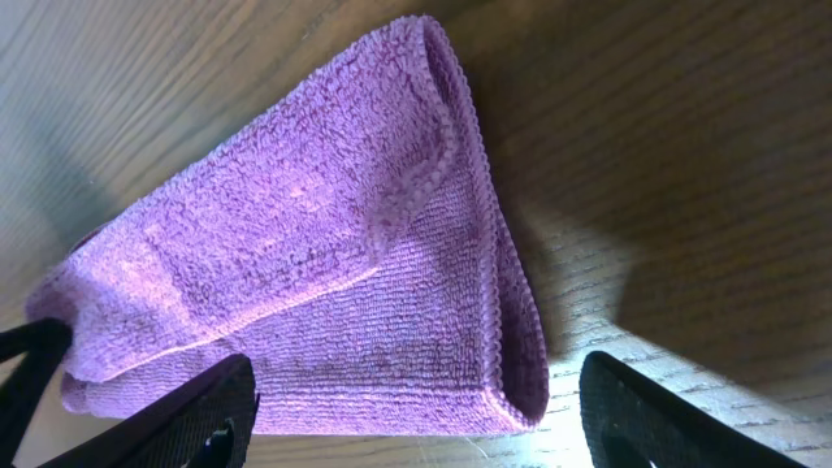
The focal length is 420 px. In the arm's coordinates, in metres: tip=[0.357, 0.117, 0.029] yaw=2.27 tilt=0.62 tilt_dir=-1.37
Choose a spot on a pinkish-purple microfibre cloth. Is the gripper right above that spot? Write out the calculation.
Pinkish-purple microfibre cloth: at (316, 255)
Spot straight below the gripper: (452, 354)
Error right in the picture ≈ -0.054 m
Error up in the picture ≈ 0.019 m
Picture right, in the arm's axes = (cos(yaw), sin(yaw)) = (cos(2.27), sin(2.27)) = (-0.644, 0.765)
Picture up, in the arm's axes = (-sin(yaw), cos(yaw)) = (-0.765, -0.644)
Move = error right × picture right + error up × picture up = -0.054 × (-0.644, 0.765) + 0.019 × (-0.765, -0.644) = (0.020, -0.054) m
New position = tip + move = (0.357, 0.117) + (0.020, -0.054) = (0.377, 0.063) m
Length of the move = √(0.020² + (-0.054)²) = 0.058 m
Lined up (within 0.02 m)? 0.058 ≥ 0.02, so no
